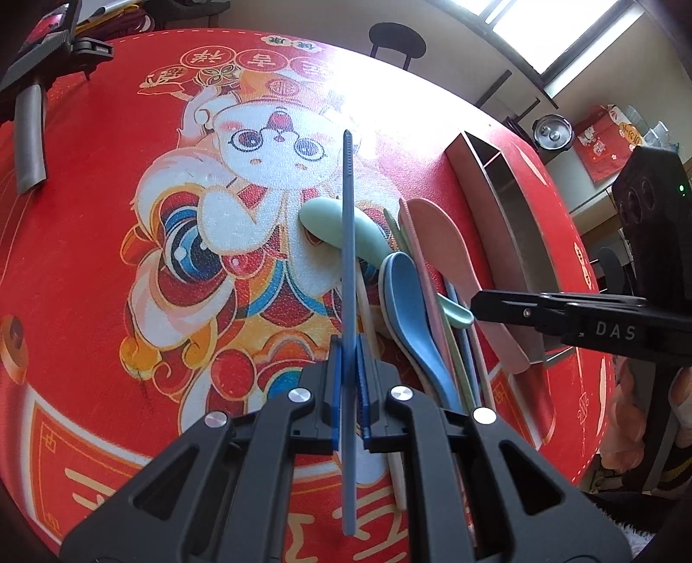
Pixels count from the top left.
(1) Depth estimate for the surface at (453,350), please. I need it in centimetres. Number only.
Solution: 16.8
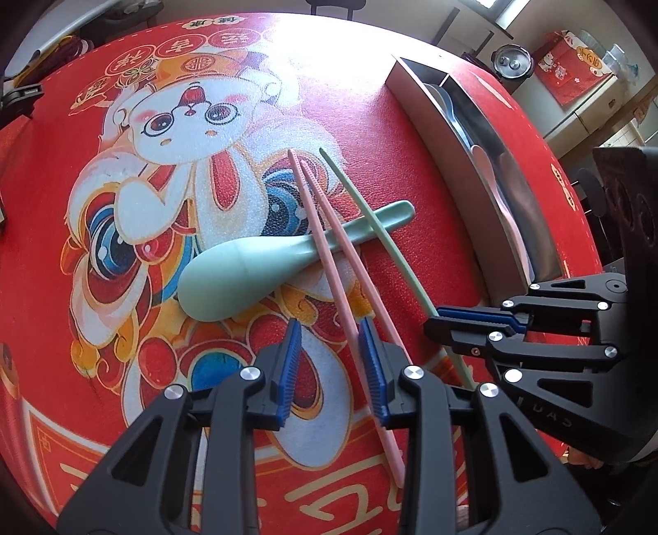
(2) Depth estimate for the surface at (130,140), please. I need it in centimetres. Number only.
Solution: 13.6
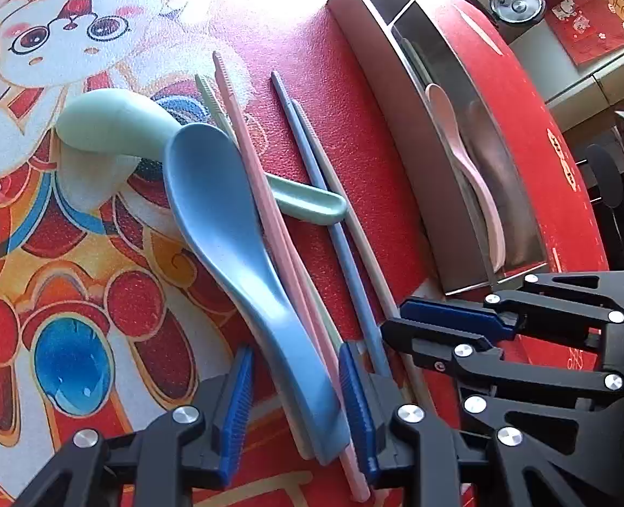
(3) Depth estimate for the surface at (47,88), please. I need it in centimetres. Number only.
Solution: 11.9
